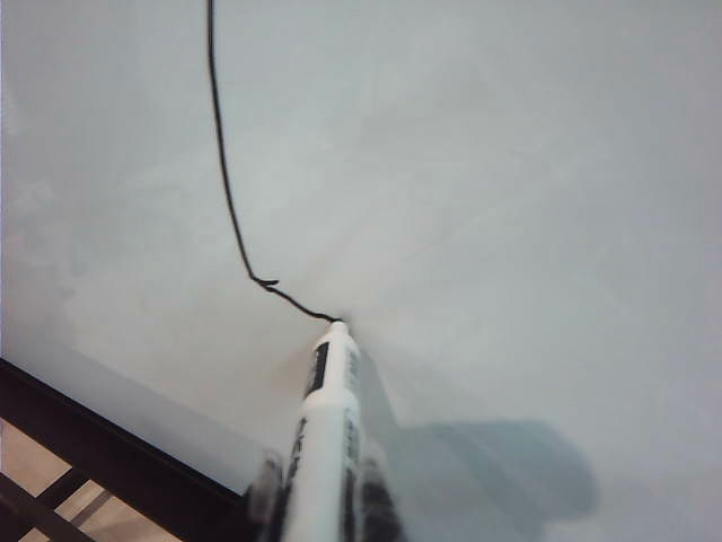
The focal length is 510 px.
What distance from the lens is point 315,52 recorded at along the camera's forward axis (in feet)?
0.461

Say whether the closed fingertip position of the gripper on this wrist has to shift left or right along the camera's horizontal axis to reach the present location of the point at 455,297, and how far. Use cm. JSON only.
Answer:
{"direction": "right", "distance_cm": 3.6}

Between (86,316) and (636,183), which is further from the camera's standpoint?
(86,316)

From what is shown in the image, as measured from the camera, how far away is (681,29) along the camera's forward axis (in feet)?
0.315

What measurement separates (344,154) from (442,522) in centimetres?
15.9

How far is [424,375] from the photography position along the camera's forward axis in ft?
0.591

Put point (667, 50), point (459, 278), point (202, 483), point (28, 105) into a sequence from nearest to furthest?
point (667, 50), point (459, 278), point (28, 105), point (202, 483)

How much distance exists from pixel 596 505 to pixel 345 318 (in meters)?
0.102

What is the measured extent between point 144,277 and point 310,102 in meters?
0.146

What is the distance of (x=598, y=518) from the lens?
0.554ft

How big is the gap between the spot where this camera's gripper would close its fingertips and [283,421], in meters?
0.159

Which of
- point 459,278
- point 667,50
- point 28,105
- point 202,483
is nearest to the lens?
point 667,50

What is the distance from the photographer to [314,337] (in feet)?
0.662

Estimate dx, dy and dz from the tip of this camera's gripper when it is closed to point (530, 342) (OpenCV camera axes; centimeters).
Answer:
(5.6, -1.6, 5.4)

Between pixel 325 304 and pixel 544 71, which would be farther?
pixel 325 304

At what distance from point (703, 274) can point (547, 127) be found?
0.048 metres

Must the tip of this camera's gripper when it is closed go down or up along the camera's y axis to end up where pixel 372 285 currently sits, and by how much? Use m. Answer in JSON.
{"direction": "up", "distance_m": 0.032}

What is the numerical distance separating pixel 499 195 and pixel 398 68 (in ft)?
0.136

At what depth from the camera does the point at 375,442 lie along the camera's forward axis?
215 mm

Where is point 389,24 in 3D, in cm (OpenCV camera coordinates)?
(0.5, -6.0, 12.6)

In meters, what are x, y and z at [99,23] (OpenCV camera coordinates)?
(-0.094, -0.086, 0.180)

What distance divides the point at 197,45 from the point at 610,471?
0.182 m

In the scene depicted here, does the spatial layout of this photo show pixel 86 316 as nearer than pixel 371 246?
No

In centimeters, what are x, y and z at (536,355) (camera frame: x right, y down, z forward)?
(4.9, 2.5, 15.0)

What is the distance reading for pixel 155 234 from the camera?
0.228 metres

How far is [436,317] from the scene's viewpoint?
164mm

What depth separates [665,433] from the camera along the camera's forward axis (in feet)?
0.460
